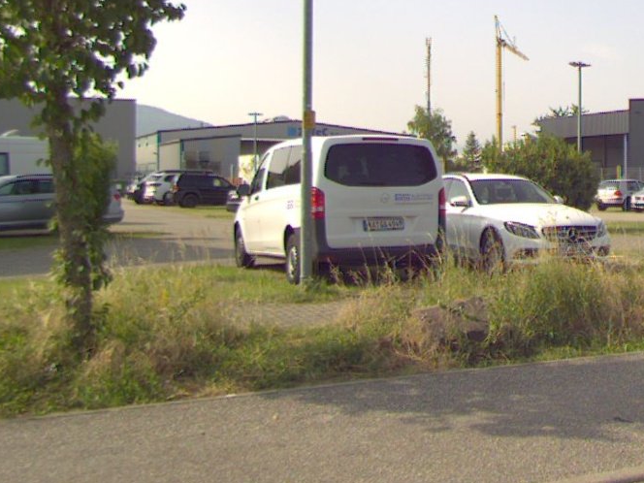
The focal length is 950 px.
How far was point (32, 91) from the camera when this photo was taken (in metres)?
7.81

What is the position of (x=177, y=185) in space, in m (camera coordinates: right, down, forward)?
(-6.88, -2.76, 50.60)

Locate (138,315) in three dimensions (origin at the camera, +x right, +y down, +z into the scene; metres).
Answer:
(-1.37, 0.54, 8.10)

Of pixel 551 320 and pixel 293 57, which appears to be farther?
pixel 293 57

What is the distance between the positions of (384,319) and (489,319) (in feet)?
3.22

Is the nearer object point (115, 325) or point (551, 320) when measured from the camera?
point (115, 325)

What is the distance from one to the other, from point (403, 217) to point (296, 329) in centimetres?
415

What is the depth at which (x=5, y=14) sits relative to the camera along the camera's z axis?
6.74m

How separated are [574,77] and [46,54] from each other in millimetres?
23674

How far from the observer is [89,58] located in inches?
272

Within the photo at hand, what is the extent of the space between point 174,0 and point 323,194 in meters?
4.69

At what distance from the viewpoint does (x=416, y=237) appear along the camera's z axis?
12387 millimetres

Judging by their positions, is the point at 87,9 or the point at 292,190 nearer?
the point at 87,9

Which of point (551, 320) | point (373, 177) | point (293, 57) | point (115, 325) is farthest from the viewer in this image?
point (373, 177)

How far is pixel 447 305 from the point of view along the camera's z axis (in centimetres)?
826

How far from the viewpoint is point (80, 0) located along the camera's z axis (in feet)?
25.4

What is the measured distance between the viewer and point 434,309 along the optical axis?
8.07m

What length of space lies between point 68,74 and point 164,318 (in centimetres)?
182

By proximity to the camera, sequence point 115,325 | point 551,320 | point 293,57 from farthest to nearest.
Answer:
point 293,57 → point 551,320 → point 115,325

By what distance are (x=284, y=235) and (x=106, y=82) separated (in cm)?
542

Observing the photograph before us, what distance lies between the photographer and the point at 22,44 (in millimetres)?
7474

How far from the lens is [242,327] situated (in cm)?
864

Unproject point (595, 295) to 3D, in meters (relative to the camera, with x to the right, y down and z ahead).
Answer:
(2.50, 0.50, 8.59)
